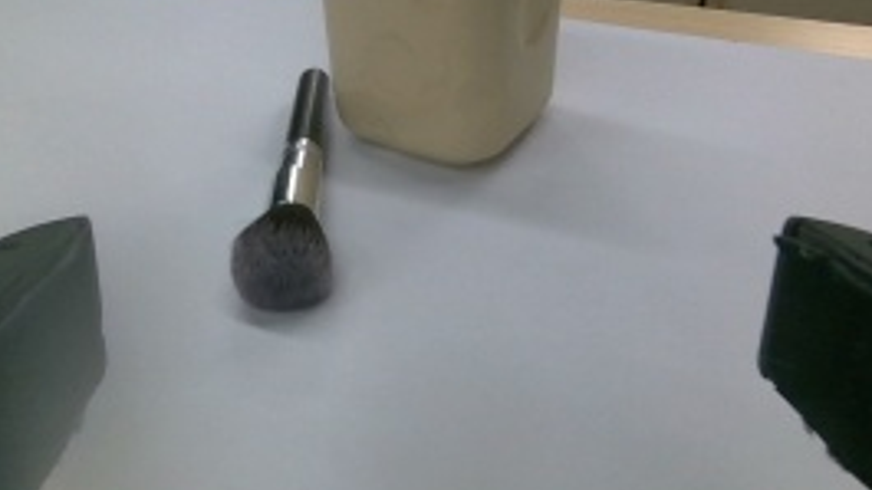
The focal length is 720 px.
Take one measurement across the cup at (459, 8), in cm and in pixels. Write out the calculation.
Real span ≈ 9.5 cm
Opposite edges: (324, 8), (557, 8)
Span in pixels = 557 - 324 = 233 px
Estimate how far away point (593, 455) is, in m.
0.185
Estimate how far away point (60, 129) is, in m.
0.360
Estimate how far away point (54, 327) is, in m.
0.079
